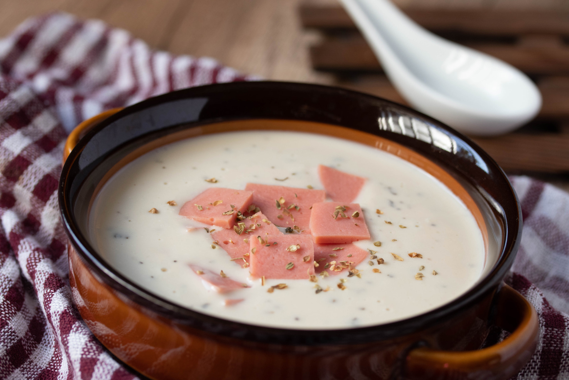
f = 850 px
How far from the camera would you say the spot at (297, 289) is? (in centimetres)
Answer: 24cm.
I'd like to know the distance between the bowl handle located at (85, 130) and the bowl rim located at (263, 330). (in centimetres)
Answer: 11cm.
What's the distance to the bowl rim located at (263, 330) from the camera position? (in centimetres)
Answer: 20cm.
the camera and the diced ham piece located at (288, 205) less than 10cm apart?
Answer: No.
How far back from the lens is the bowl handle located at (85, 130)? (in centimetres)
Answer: 28cm.
